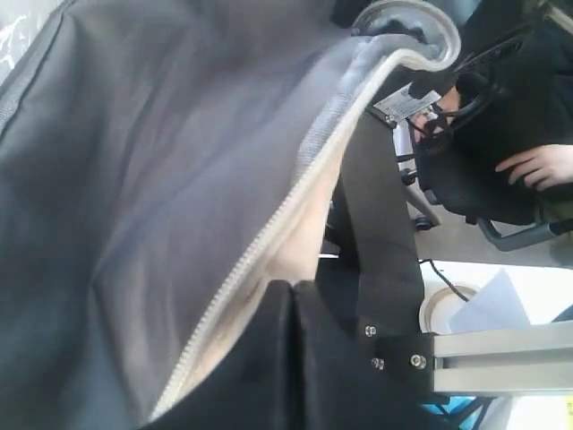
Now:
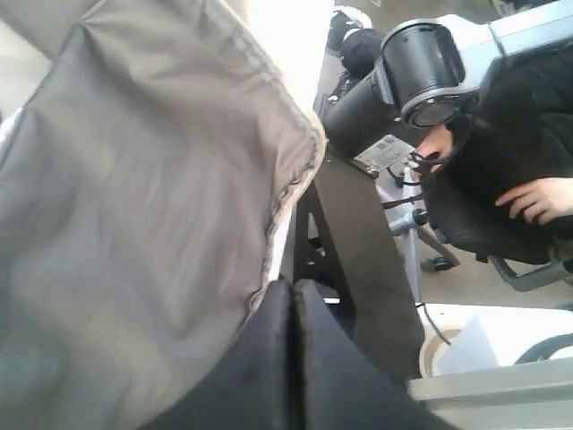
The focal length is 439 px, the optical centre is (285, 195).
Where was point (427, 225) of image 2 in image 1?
[415, 185]
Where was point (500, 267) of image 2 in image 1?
[485, 228]
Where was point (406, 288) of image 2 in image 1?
[411, 244]
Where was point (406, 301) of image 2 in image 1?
[409, 257]
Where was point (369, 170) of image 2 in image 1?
[387, 119]
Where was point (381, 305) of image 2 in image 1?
[386, 260]
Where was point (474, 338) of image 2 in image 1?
[498, 295]
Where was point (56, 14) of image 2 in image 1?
out of view
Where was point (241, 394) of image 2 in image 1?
on the gripper
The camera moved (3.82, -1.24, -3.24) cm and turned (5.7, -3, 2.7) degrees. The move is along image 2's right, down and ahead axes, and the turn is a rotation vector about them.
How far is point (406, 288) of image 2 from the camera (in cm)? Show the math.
Match in image 1: (411, 244)
Lens distortion: small
With the camera's turn undone = (411, 244) rotated by (-5.7, 3, -2.7) degrees = (442, 283)
Parallax in x = 442 - 406 = 36 px
Pixels from centre = 442 - 285 = 157 px
Depth = (focal length * move right - pixels from centre * move ahead) / parallax = (439 * 3.82 - 157 * (-3.24)) / 36 = (1676.98 - (-508.68)) / 36 = 2185.66 / 36 = 60.7 cm
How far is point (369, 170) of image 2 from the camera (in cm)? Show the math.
Match in image 1: (387, 119)
Lens distortion: small
With the camera's turn undone = (387, 119) rotated by (-5.7, 3, -2.7) degrees = (407, 157)
Parallax in x = 407 - 369 = 38 px
Pixels from centre = 407 - 285 = 122 px
Depth = (focal length * move right - pixels from centre * move ahead) / parallax = (439 * 3.82 - 122 * (-3.24)) / 38 = (1676.98 - (-395.28)) / 38 = 2072.26 / 38 = 54.5 cm
